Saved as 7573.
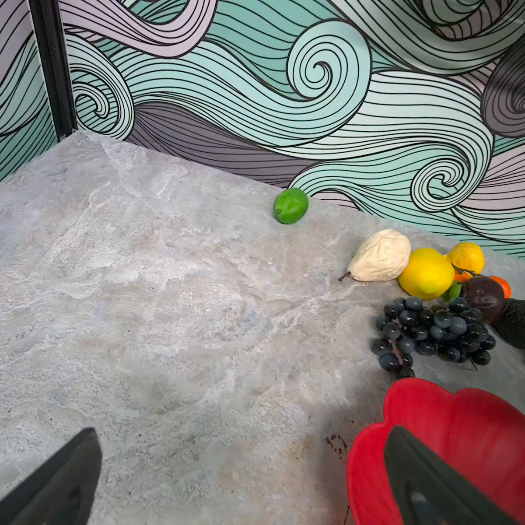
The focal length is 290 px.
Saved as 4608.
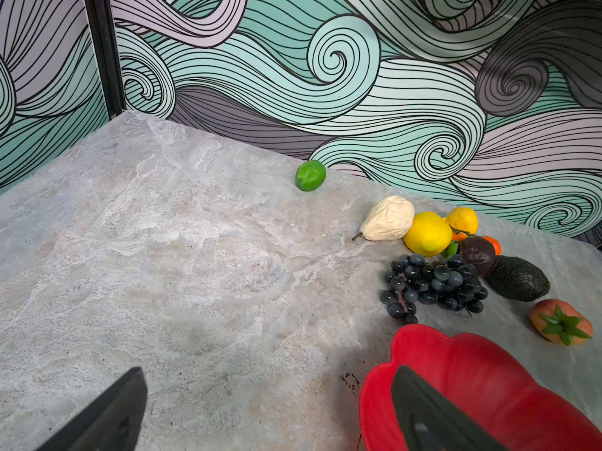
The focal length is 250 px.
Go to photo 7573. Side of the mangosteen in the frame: right.
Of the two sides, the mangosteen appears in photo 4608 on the right.
